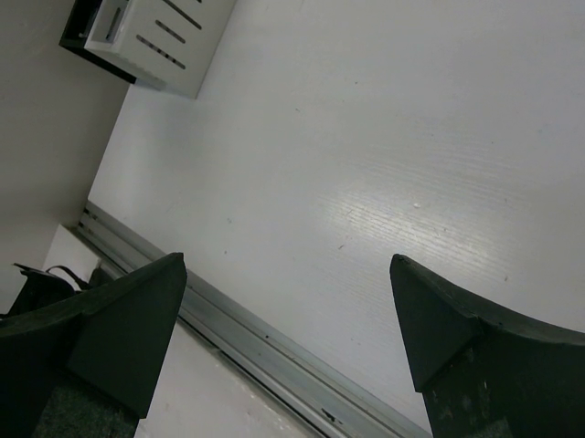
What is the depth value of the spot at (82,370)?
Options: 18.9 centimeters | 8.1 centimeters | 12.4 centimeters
8.1 centimeters
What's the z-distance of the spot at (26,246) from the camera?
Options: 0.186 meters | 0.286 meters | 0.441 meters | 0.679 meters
0.679 meters
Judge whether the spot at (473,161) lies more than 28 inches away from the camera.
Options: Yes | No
No
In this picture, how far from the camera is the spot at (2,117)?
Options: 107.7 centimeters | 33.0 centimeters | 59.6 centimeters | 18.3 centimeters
59.6 centimeters
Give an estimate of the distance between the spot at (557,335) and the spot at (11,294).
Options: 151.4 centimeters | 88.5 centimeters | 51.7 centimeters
51.7 centimeters
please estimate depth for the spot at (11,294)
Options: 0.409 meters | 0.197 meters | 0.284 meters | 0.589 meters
0.409 meters
